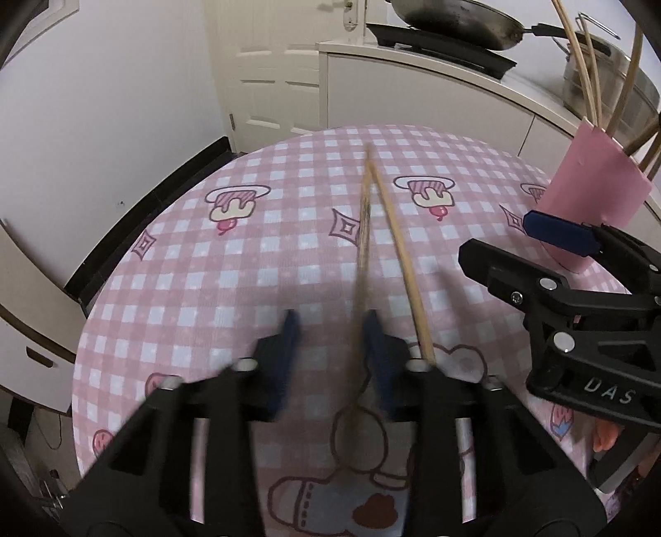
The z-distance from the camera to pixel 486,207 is 7.0 in.
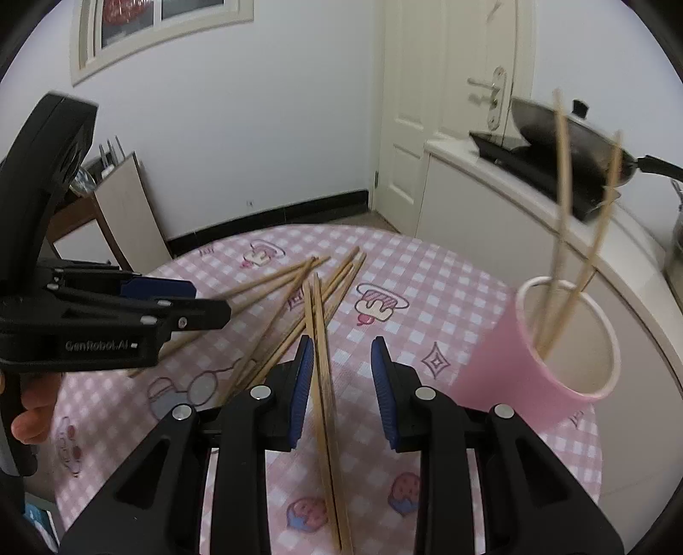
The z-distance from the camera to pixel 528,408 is 3.6 in.
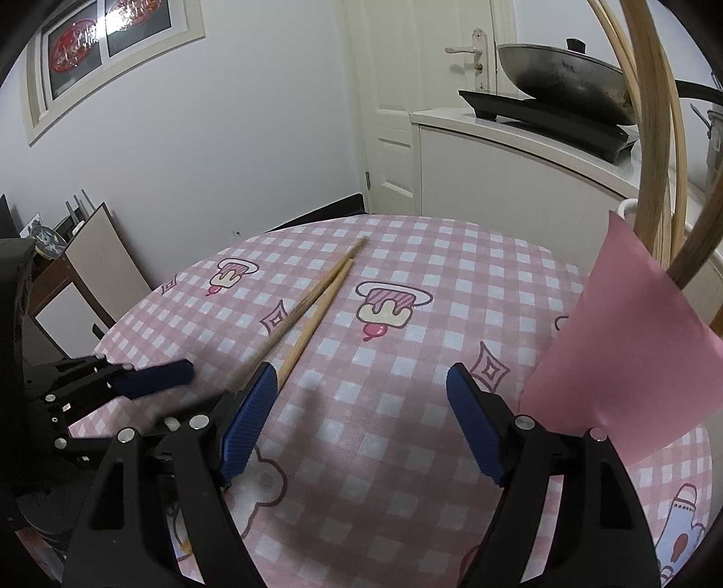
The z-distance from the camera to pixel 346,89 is 47.2 in.
